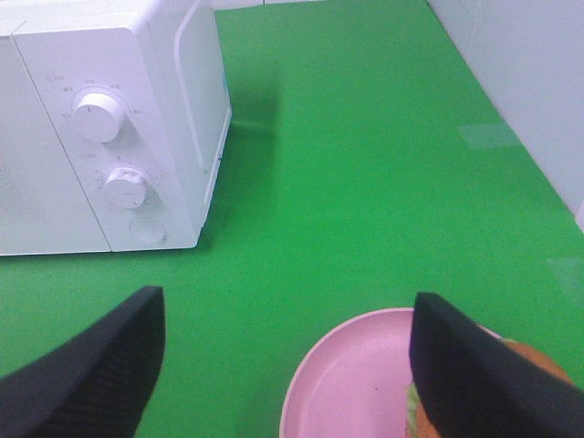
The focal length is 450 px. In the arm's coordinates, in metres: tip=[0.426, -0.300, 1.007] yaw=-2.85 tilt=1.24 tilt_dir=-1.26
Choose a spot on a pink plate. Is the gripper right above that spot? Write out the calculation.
Pink plate: at (351, 384)
Going straight down, the gripper lands: below the image
Offset right in the image ≈ 0.037 m
Offset up in the image ≈ 0.114 m
Image right, in the arm's axes = (cos(yaw), sin(yaw)) = (cos(-2.85), sin(-2.85)) = (-0.958, -0.287)
Image up, in the arm's axes = (-sin(yaw), cos(yaw)) = (0.287, -0.958)
Move = offset right × image right + offset up × image up = 0.037 × (-0.958, -0.287) + 0.114 × (0.287, -0.958) = (-0.003, -0.120) m
Target = tip + move = (0.426, -0.300) + (-0.003, -0.120) = (0.423, -0.420) m
Length of the move = √((-0.003)² + (-0.120)²) = 0.120 m
Lined up (within 0.02 m)? 0.120 ≥ 0.02, so no
